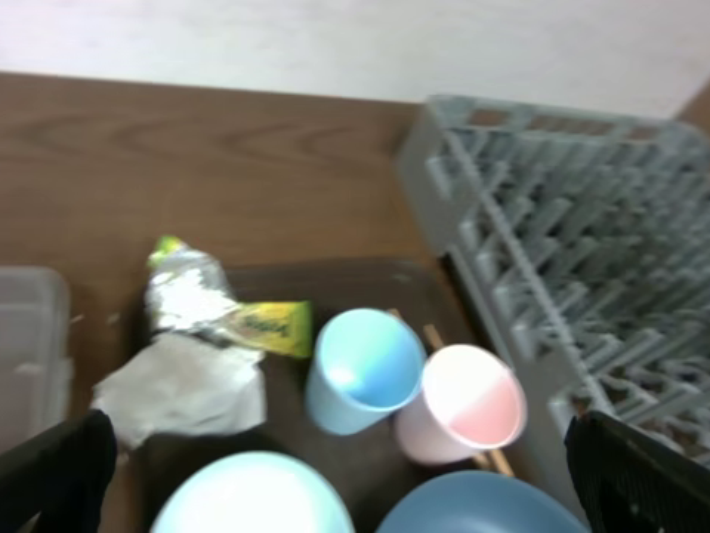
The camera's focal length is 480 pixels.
(1) Give me the depth of the spot at pixel (391, 150). (in mm) No need to be exact. Spell it out.
Solution: Six hundred thirty-three millimetres
(2) Work out how far the spot at pixel (90, 438) is from the camera's viewpoint. (in mm) No need to be exact. Spell it out.
Solution: Eighty-five millimetres
(3) Can you tell how far the spot at pixel (96, 282) is from the camera (mm)? No need to be exact. Spell it out.
Solution: Three hundred ninety-four millimetres
(4) Pick the nearer of the spot at pixel (530, 25) and the spot at pixel (311, 335).
Solution: The spot at pixel (311, 335)
(5) How far off is the spot at pixel (656, 320) from whoever took this picture (mm)? No need to be exact. Spell it out.
Solution: Five hundred sixty-three millimetres
(6) What is the true 3D distance from the spot at pixel (656, 320) to the spot at pixel (311, 335) (mm)? No need to be exact. Spell it out.
Solution: Four hundred fourteen millimetres
